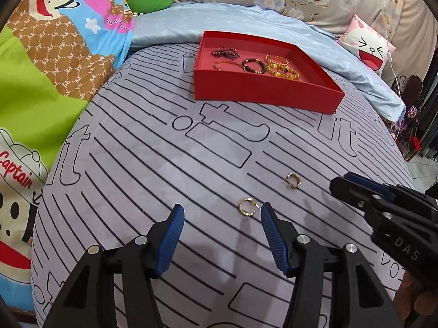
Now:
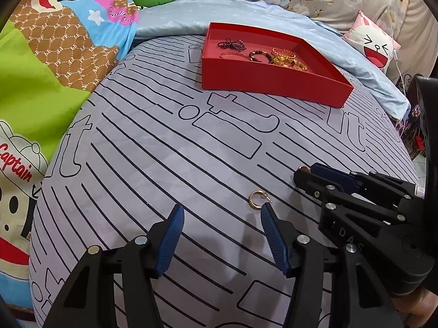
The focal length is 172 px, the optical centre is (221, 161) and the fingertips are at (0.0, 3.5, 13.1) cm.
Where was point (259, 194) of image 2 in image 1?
[248, 202]
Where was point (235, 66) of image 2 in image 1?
[228, 77]
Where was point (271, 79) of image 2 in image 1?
[263, 88]
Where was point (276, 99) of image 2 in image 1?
[267, 108]
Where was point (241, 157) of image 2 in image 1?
[232, 166]
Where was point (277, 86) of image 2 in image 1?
[268, 95]
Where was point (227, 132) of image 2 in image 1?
[218, 142]
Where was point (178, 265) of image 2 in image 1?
[173, 268]
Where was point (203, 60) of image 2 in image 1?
[196, 71]
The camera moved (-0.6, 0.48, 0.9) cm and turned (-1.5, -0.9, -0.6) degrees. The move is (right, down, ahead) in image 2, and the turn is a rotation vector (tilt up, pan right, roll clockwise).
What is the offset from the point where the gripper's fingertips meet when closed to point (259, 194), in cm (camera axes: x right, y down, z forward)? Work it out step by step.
In image 1: (248, 202)
Lens distortion: small
Corrected for the turn = (248, 202) rotated by (1.5, 0.9, 0.6) degrees = (250, 198)
Parallax in x = 250 - 259 = -9 px, too small to triangulate
Depth ≈ 15.0 cm
Right of the camera = (x - centre x) · depth / focal length = (259 - 221) · 15.0 / 172 = 3.3 cm
Down from the camera = (y - centre y) · depth / focal length = (194 - 161) · 15.0 / 172 = 2.9 cm
From the fingertips = (right, down, depth) - fingertips = (3.3, 2.9, 15.0) - (0.0, 3.5, 13.1) = (3.3, -0.6, 1.9) cm
Is that point where the fingertips would close? no
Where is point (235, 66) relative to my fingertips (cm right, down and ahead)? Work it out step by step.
In image 1: (228, 77)
Lens distortion: too large to triangulate
Depth ≈ 18.5 cm
Right of the camera ≈ 1.8 cm
Down from the camera ≈ -11.6 cm
From the fingertips = (right, down, depth) - fingertips = (1.8, -11.6, 18.5) - (0.0, 3.5, 13.1) = (1.8, -15.1, 5.4) cm
Is that point where the fingertips would close? no
